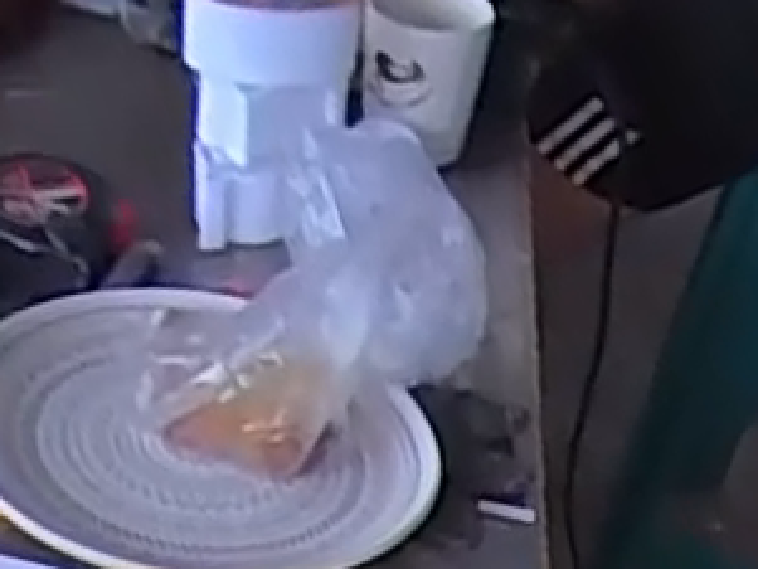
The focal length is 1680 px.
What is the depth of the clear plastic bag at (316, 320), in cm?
78.0
